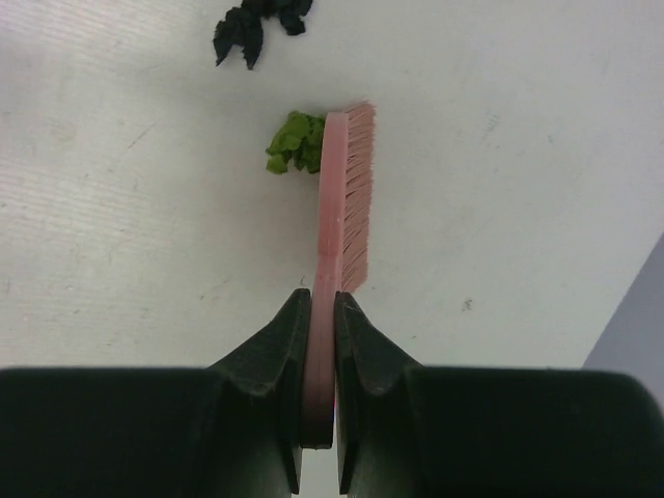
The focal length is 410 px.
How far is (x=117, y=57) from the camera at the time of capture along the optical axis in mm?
194

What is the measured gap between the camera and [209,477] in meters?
0.032

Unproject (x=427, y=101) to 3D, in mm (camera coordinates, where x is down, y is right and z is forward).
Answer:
(-91, 61, 253)

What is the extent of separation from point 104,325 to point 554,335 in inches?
14.93

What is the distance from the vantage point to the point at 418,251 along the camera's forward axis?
0.296 metres

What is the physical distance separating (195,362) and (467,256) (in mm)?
212

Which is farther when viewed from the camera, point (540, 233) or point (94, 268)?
point (540, 233)

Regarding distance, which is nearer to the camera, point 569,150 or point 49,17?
point 49,17

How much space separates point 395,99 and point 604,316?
320mm

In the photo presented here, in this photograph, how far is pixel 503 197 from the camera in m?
0.301

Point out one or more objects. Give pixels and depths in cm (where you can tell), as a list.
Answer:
- black wad [254,25]: 19.1 cm
- long pink plastic brush [342,198]

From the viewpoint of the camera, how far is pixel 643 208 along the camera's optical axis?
0.354 meters

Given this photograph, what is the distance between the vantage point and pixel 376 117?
9.71 inches

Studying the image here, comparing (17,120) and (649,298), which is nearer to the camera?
(17,120)

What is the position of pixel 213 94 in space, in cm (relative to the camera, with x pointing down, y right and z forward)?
(-8.0, -6.1, 21.4)

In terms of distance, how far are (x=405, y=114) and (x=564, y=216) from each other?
0.172 meters

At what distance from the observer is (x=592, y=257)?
0.359 metres

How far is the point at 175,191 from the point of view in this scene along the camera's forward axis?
22.8 centimetres
